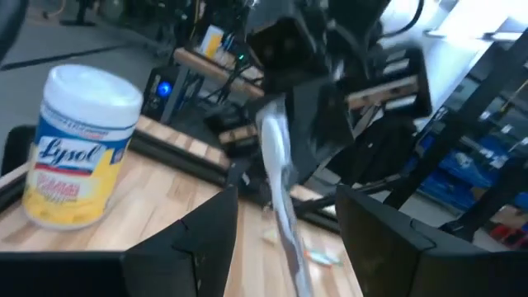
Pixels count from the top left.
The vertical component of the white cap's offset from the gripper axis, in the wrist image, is 1.2 centimetres up.
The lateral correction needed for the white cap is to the left.
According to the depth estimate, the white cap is 30.7 centimetres from the camera.
